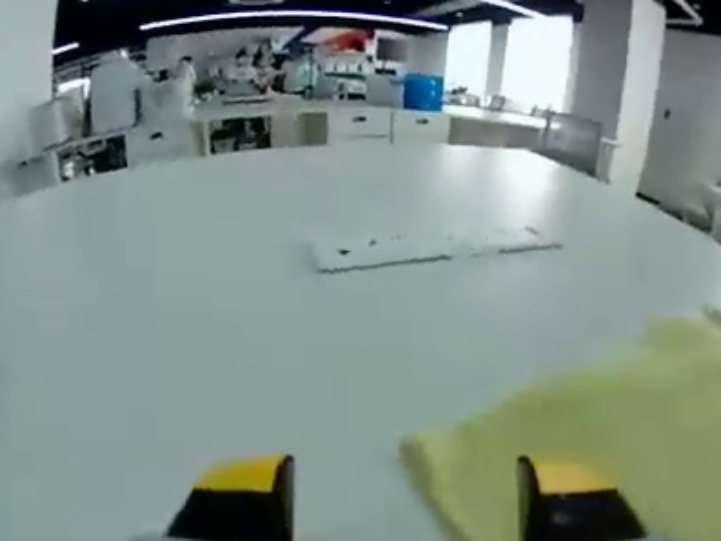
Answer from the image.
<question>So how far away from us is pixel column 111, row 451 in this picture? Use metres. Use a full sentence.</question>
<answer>From the lens, pixel column 111, row 451 is about 0.156 metres away.</answer>
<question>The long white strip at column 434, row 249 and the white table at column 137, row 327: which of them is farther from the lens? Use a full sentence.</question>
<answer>Depth comparison of the long white strip at column 434, row 249 and the white table at column 137, row 327: the farther is the long white strip.</answer>
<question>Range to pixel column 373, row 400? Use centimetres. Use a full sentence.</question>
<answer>Pixel column 373, row 400 has a depth from the camera of 20.2 centimetres.</answer>
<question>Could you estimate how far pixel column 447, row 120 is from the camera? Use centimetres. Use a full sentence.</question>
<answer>Pixel column 447, row 120 lies at roughly 236.2 centimetres from the camera.</answer>
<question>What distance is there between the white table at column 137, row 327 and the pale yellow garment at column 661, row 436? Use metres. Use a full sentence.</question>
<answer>The white table at column 137, row 327 and the pale yellow garment at column 661, row 436 sit about 0.361 metres from each other.</answer>
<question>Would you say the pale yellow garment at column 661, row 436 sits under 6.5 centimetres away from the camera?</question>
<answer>no</answer>
